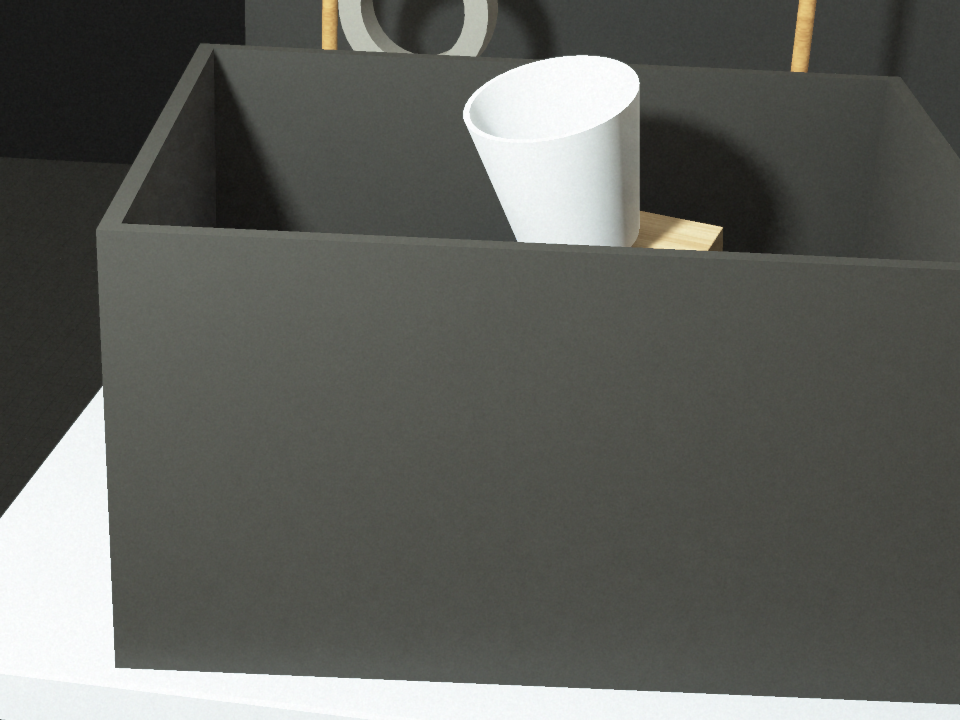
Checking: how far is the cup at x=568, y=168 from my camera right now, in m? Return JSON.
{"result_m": 0.892}

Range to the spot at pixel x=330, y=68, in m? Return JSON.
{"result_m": 1.038}

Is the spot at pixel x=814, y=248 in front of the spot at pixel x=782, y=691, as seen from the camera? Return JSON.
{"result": false}

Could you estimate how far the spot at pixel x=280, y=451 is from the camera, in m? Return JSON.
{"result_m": 0.813}

